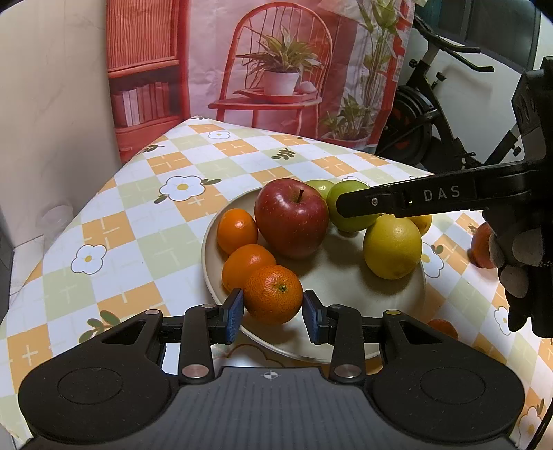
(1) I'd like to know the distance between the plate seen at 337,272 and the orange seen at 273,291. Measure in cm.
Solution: 9.8 cm
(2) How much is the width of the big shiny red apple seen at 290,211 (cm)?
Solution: 6.1 cm
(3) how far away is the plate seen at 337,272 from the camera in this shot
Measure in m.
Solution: 0.225 m
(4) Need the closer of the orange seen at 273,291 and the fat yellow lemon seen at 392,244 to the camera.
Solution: The orange
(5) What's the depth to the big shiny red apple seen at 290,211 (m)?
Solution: 0.195 m
